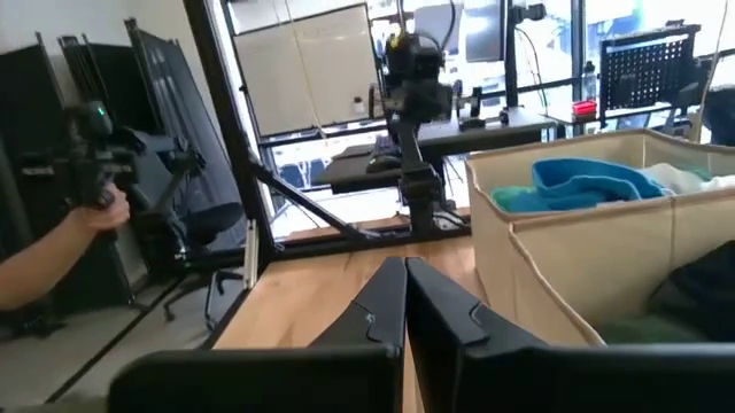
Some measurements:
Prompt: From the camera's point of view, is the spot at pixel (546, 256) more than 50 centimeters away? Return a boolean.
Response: false

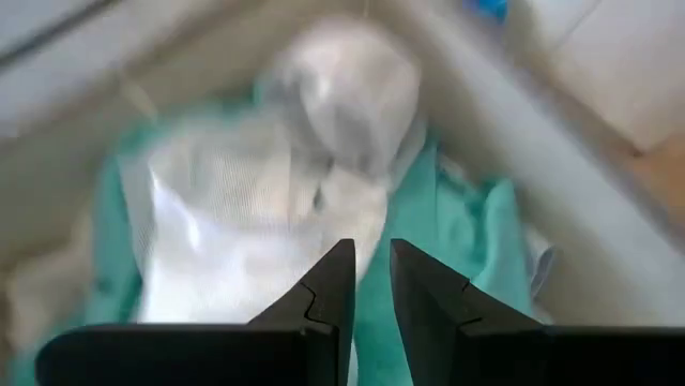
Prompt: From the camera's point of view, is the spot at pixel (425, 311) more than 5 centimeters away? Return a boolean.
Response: true

